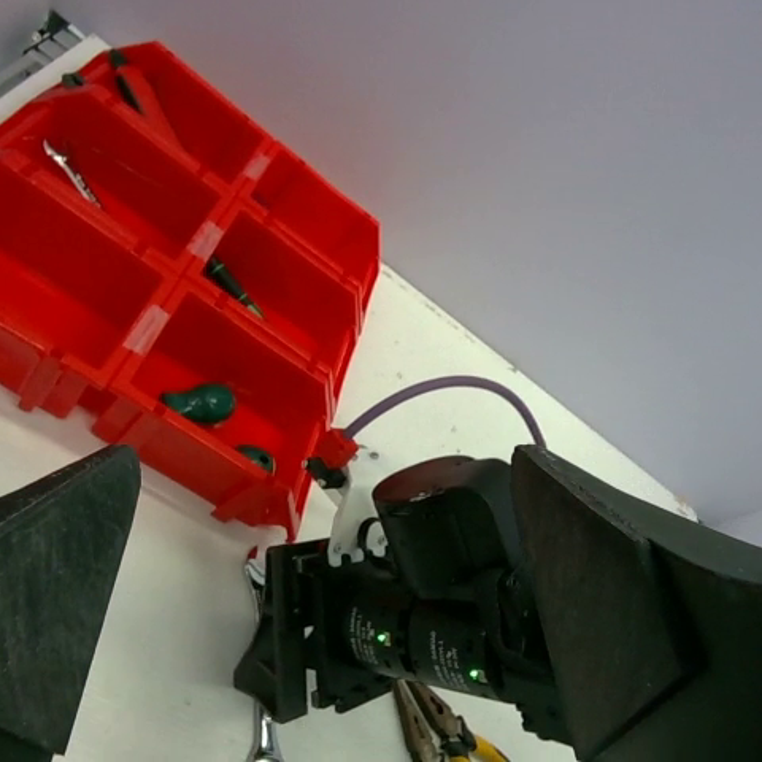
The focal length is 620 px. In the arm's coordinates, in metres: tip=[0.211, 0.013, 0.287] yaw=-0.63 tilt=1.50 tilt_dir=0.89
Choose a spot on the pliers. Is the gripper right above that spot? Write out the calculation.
Pliers: pixel (423, 710)
Spot straight below the gripper: (23, 660)
Offset right in the picture: about 0.306 m
Offset up in the picture: about -0.005 m
Picture right, in the arm's axes = (cos(yaw), sin(yaw)) = (cos(-0.63), sin(-0.63)) = (0.808, -0.589)
Picture up, in the arm's axes = (-sin(yaw), cos(yaw)) = (0.589, 0.808)
Move = offset right * picture right + offset up * picture up = 0.306 * (0.808, -0.589) + (-0.005) * (0.589, 0.808) = (0.244, -0.184) m
Goal = tip + move = (0.211, 0.013) + (0.244, -0.184) = (0.455, -0.171) m
Distance to move = sqrt(0.244^2 + (-0.184)^2) = 0.306 m
Lined up (within 0.02 m)? 0.306 >= 0.02, so no
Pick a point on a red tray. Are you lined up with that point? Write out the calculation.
Red tray: pixel (83, 302)
Spot straight below the gripper: (23, 660)
Offset right in the picture: about -0.028 m (measured in the arm's xy plane; from this camera angle, the point appears right of the landing spot)
Offset up in the picture: about 0.256 m
Picture right, in the arm's axes = (cos(yaw), sin(yaw)) = (cos(-0.63), sin(-0.63)) = (0.808, -0.589)
Picture up, in the arm's axes = (-sin(yaw), cos(yaw)) = (0.589, 0.808)
Move = offset right * picture right + offset up * picture up = -0.028 * (0.808, -0.589) + 0.256 * (0.589, 0.808) = (0.128, 0.223) m
Goal = tip + move = (0.211, 0.013) + (0.128, 0.223) = (0.339, 0.236) m
Distance to move = sqrt(0.128^2 + 0.223^2) = 0.257 m
Lined up (within 0.02 m)? 0.257 >= 0.02, so no
